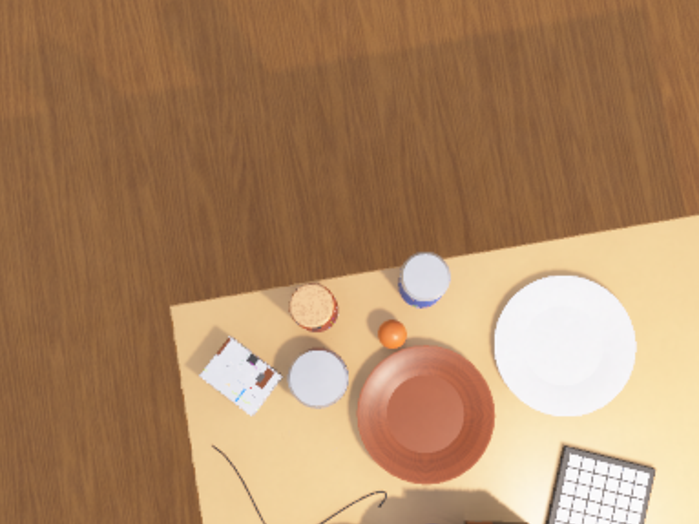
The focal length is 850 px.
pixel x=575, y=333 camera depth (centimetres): 120.8
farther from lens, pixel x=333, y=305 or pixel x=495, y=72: pixel x=495, y=72
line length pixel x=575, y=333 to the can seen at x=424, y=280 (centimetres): 25.9
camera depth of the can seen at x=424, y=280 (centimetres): 110.7
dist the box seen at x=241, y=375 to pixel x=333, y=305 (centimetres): 17.7
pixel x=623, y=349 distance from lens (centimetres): 119.5
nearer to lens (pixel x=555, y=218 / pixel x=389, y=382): pixel x=389, y=382
